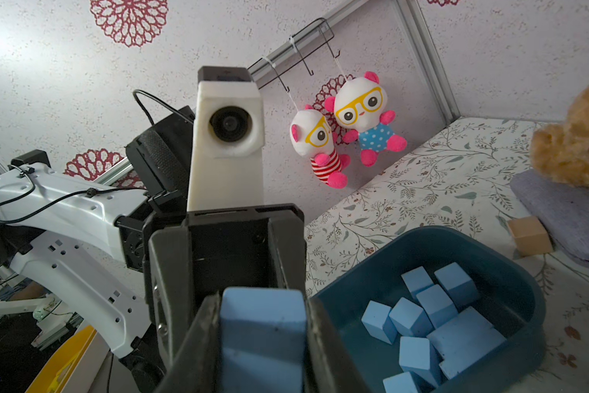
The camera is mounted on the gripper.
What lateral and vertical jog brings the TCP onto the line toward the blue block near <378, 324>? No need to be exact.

Right: 14cm / down: 22cm.

